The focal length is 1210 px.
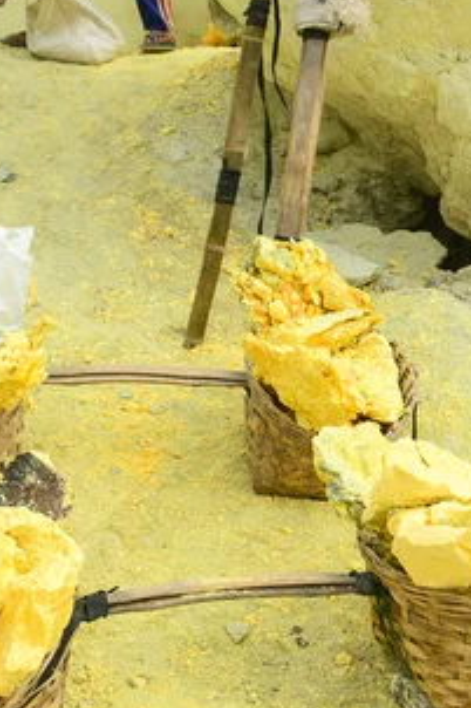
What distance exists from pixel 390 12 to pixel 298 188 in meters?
0.63

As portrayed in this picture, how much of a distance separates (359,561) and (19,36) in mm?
3219

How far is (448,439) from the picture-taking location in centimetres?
274

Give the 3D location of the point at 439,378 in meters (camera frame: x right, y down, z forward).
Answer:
(0.48, 0.06, 2.91)

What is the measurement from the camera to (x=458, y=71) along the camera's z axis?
323 cm

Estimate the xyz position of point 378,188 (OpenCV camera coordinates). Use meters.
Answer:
(0.45, -0.52, 3.78)

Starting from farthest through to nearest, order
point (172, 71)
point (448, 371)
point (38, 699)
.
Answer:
point (172, 71) > point (448, 371) > point (38, 699)

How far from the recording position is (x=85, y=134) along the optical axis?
4.06 meters

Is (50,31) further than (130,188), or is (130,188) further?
(50,31)

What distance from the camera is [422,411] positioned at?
9.25ft

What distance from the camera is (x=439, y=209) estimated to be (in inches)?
148

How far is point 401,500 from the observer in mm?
1910

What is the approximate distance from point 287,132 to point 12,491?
6.86 feet

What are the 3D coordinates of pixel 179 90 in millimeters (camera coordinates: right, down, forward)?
(-193, -903, 4102)

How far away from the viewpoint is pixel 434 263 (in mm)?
3502

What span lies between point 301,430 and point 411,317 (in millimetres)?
808

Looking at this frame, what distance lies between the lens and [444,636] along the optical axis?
182 centimetres

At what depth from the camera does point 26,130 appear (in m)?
4.06

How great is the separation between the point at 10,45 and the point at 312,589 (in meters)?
3.45

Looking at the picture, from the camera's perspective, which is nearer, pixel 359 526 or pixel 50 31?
pixel 359 526

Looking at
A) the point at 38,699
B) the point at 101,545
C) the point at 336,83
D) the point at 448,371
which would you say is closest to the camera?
the point at 38,699

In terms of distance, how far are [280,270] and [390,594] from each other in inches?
35.9

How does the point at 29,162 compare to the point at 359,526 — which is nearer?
the point at 359,526
